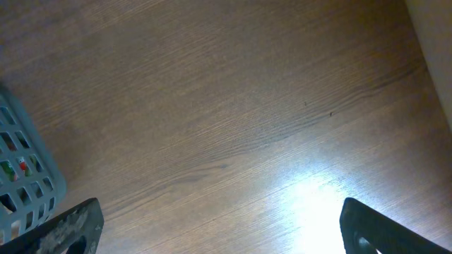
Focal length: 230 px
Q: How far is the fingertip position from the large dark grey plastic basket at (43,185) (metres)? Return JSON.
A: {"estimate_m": 0.321}
